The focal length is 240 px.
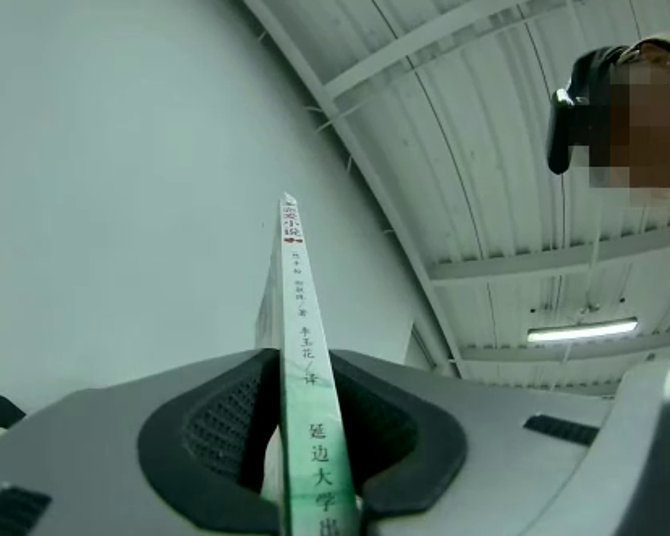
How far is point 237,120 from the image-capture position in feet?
3.738

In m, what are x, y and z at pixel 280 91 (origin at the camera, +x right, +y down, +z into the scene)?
(-0.361, -1.259, 1.448)

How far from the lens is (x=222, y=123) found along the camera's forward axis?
3.490 ft

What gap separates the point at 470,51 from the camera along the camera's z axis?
1153mm

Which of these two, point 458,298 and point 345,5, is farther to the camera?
point 458,298

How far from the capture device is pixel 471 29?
1040 mm

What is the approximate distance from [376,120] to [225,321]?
71.22 inches

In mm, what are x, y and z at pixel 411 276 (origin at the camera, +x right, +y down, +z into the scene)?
(859, 100, 2760)

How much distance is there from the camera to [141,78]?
2.289 ft

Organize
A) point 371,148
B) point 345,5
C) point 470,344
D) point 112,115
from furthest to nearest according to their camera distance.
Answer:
point 470,344 > point 371,148 > point 345,5 > point 112,115

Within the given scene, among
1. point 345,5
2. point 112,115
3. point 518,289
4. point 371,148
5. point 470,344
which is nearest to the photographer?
point 112,115

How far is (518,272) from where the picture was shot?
2.114 m

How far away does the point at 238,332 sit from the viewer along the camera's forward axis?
1.047 metres

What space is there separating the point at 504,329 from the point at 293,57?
3.888 m

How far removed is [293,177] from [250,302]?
32.58 inches

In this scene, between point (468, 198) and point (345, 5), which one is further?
point (468, 198)

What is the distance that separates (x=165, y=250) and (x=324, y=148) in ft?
4.670

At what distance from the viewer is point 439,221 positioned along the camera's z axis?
7.488 ft

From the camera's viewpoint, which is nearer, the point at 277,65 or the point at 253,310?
the point at 253,310

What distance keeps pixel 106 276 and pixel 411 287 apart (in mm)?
2711

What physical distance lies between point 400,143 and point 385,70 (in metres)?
0.591

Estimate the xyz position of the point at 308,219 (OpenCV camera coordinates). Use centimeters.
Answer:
(-16.6, -30.7, 152.4)

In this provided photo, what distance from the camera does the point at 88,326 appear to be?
562mm
